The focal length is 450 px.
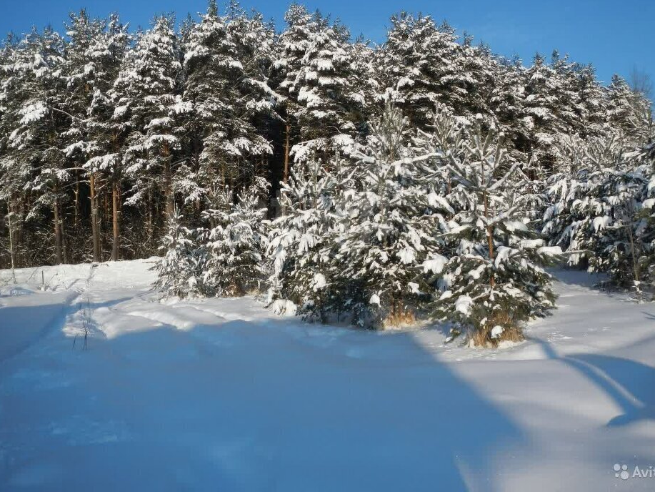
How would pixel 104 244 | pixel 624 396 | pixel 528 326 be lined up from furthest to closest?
pixel 104 244 → pixel 528 326 → pixel 624 396

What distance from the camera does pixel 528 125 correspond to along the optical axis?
30886 millimetres

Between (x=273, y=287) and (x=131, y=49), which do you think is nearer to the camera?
(x=273, y=287)

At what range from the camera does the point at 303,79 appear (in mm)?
23894

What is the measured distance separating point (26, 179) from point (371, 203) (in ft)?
87.3

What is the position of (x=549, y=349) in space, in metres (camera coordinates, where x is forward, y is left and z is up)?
(7.22, -3.53, -1.64)

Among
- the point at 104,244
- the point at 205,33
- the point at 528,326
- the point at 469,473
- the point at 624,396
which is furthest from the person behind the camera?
the point at 104,244

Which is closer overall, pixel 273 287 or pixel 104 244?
pixel 273 287

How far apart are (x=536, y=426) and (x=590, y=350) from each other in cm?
316

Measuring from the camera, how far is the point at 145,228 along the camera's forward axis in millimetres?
32745

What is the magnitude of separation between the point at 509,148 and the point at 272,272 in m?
20.2

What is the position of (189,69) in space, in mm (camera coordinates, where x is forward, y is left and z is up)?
(26829, 8362, 10708)

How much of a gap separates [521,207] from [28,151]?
2972 cm

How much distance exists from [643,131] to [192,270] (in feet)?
51.3

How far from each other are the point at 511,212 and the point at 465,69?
23323 millimetres

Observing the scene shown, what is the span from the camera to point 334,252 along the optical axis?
11699 mm

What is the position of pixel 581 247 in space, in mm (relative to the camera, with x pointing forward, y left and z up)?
(14863, -8294, -61)

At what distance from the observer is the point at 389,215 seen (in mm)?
10135

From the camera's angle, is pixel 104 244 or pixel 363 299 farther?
pixel 104 244

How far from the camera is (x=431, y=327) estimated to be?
9.99 meters

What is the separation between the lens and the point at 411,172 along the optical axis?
34.7ft

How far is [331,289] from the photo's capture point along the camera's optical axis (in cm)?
1097

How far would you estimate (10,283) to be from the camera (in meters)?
22.4
